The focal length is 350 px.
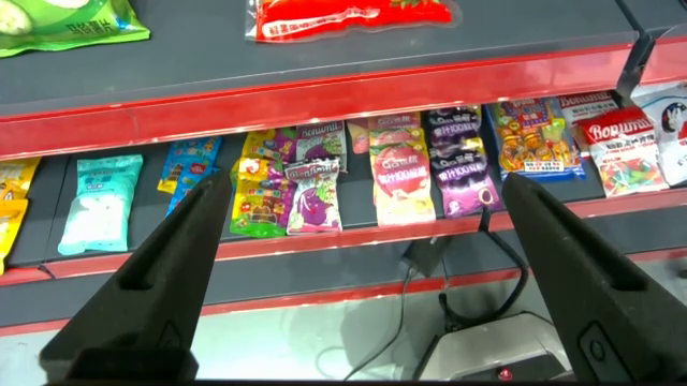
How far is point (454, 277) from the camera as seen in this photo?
1047 mm

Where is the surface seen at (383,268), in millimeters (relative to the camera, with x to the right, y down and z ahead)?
(117, 202, 1044)

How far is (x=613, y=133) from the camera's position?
27.30 inches

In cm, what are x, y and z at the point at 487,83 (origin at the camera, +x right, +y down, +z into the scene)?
(12.8, -10.5, 31.3)

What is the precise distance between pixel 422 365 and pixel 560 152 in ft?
2.00

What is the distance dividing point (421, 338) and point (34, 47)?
3.431 ft

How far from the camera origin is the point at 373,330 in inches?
41.95

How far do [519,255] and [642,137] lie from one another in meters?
0.46

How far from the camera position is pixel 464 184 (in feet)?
2.25

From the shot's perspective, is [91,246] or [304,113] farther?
[91,246]

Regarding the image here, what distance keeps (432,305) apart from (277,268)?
1.578 ft

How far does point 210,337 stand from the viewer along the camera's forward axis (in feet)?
3.57

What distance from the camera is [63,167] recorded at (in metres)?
0.83

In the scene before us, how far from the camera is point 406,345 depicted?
3.436 feet

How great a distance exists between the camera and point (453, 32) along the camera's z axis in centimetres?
31.4

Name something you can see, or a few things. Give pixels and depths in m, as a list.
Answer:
- candy packets [403, 160]: 0.688 m

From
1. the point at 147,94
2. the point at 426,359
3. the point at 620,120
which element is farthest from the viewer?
the point at 426,359
